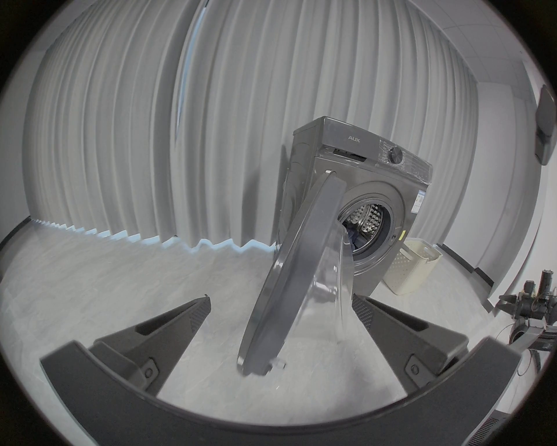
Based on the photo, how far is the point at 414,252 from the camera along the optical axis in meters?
0.74

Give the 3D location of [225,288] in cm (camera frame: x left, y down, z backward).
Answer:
(29.6, 37.3, -78.5)

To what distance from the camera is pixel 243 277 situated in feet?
2.92

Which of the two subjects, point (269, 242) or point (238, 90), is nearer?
point (238, 90)

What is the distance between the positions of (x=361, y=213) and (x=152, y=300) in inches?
51.26

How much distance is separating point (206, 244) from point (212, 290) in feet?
1.48

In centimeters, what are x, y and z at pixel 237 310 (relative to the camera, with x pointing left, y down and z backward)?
(20.2, 44.1, -67.8)

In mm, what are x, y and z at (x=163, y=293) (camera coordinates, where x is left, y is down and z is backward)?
(624, 387, -651)

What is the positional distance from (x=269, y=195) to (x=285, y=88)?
68.0cm

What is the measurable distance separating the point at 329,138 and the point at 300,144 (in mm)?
212

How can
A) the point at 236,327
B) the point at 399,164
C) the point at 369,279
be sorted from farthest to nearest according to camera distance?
the point at 369,279 > the point at 236,327 > the point at 399,164

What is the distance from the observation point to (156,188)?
822mm

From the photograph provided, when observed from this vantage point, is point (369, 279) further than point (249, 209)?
No

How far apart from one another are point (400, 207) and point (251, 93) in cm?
95.1

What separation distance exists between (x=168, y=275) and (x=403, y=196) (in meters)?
1.30

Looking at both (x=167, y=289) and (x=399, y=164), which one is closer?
(x=399, y=164)

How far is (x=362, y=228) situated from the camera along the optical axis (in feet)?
2.92

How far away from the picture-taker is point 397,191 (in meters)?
0.50

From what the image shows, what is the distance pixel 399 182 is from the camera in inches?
18.71

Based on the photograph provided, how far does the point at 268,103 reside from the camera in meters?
0.75

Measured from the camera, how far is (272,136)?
32.99 inches

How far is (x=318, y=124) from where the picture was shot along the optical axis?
15.63 inches

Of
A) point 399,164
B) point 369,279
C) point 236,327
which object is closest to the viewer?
point 399,164
